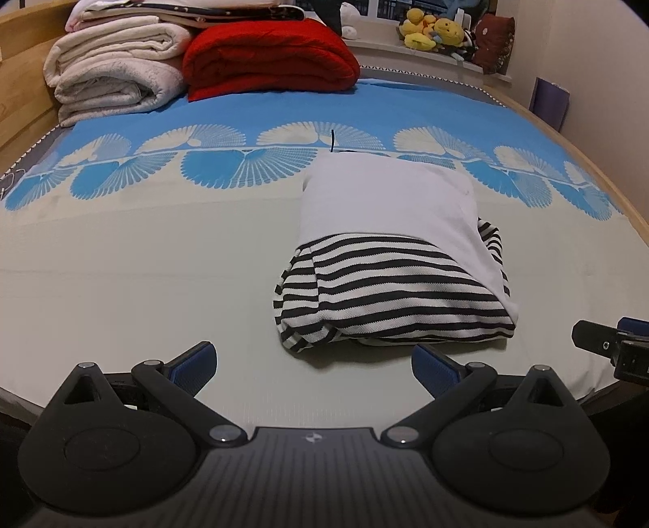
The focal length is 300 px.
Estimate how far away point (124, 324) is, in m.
0.321
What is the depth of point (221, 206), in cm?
46.1
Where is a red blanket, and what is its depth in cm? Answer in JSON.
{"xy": [235, 57], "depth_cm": 74.0}
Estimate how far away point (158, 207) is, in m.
0.464
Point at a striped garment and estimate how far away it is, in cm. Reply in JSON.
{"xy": [366, 288], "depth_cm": 27.4}
